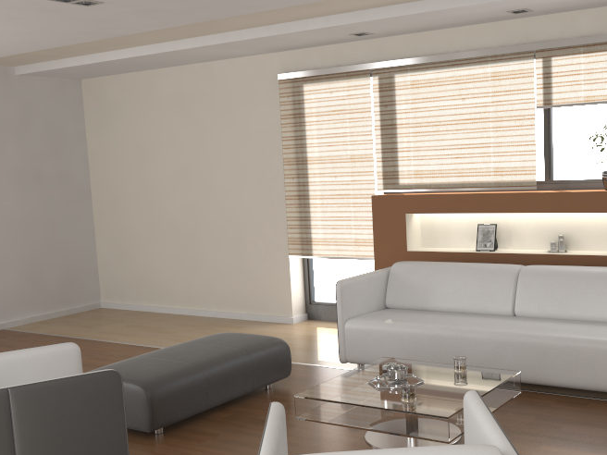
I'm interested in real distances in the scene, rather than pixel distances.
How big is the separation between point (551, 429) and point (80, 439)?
2.44 m

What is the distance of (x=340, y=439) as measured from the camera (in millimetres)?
4425

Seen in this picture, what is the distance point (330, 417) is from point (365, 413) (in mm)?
214

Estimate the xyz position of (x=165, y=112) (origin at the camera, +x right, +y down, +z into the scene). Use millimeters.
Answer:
(-1388, -1158, 8482)

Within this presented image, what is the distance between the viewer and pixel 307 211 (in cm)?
751

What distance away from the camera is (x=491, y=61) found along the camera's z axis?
6.32 m

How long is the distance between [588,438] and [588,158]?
106 inches

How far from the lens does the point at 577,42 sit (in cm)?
589

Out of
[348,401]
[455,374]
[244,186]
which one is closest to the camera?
[348,401]

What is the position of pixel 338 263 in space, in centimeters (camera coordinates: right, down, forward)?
(33, 34, 769)

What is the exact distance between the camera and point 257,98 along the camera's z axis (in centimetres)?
776

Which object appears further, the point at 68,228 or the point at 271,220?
the point at 68,228

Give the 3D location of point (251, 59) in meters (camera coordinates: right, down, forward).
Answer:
(-0.48, -1.55, 7.76)

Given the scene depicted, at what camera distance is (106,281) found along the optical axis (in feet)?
30.5

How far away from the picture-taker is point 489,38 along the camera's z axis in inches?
249

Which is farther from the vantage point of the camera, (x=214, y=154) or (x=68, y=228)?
(x=68, y=228)

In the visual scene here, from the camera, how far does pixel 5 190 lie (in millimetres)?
8443

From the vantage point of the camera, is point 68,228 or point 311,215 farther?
point 68,228

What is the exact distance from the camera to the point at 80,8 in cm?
524

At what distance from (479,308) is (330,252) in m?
1.94

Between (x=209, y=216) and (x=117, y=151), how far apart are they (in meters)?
1.44

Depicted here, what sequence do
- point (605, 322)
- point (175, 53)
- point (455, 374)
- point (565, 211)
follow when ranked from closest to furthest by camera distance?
point (455, 374)
point (605, 322)
point (565, 211)
point (175, 53)

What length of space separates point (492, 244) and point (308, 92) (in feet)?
7.15
